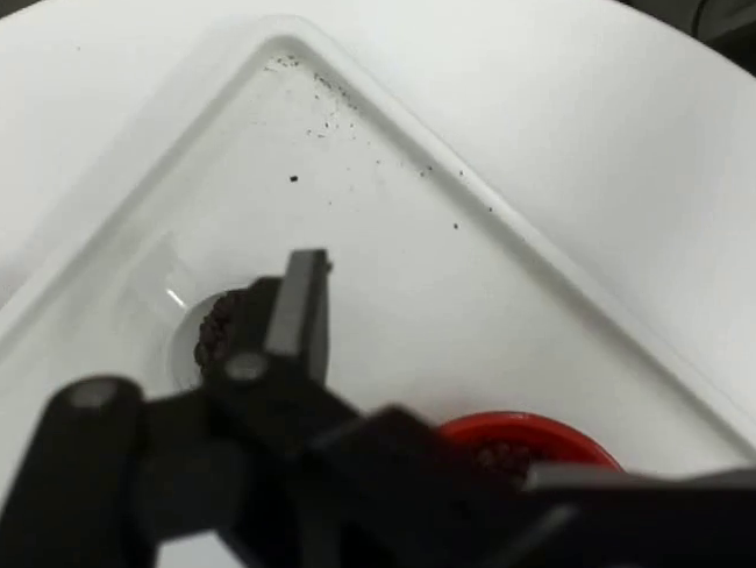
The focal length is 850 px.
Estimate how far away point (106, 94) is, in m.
0.515
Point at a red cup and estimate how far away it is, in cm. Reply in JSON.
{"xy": [497, 426], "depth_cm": 48.6}
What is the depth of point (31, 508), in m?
0.089
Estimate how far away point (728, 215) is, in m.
0.520
